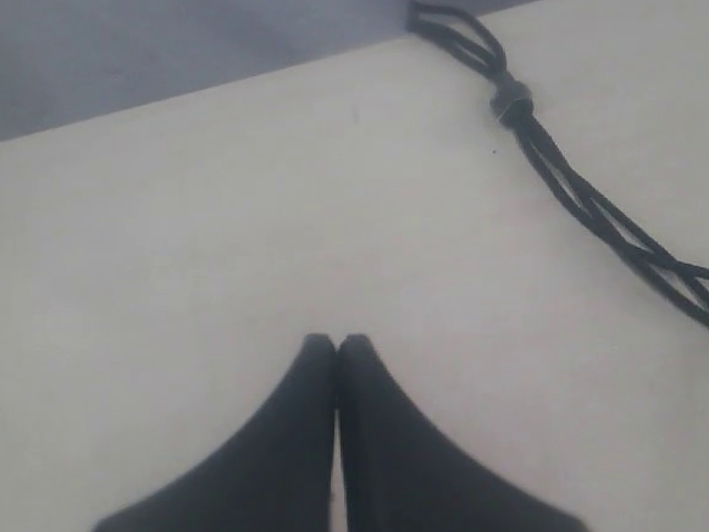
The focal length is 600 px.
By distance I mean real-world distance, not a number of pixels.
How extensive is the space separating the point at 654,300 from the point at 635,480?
0.108 metres

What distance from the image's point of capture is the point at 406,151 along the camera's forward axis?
1.475 ft

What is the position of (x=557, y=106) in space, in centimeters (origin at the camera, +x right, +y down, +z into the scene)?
(15.4, -12.2, 45.7)

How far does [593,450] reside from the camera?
0.331 metres

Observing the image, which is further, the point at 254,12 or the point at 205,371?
the point at 254,12

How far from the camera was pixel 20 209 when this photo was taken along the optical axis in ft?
1.496

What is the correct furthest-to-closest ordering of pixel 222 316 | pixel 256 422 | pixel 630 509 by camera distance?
pixel 222 316, pixel 630 509, pixel 256 422

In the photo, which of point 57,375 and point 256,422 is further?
point 57,375

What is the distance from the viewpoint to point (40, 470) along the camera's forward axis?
0.354 meters

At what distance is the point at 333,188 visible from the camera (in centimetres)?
43.8

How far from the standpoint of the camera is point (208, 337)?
38.7cm

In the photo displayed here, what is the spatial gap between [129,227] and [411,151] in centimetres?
21.6

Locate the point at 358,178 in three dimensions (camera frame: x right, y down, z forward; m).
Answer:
(0.003, -0.065, 0.441)

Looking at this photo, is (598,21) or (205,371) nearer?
(205,371)

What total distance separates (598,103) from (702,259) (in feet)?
0.471

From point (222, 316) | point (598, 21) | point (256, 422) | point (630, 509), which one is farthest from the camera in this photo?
point (598, 21)

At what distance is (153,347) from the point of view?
387mm

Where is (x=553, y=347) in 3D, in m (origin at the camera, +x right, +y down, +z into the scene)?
(0.117, 0.047, 0.362)

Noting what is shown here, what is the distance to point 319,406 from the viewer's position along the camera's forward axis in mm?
88

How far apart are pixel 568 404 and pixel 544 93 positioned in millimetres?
245

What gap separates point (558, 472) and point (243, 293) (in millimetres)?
215

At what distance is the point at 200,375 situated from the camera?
0.374 m

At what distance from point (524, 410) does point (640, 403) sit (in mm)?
62
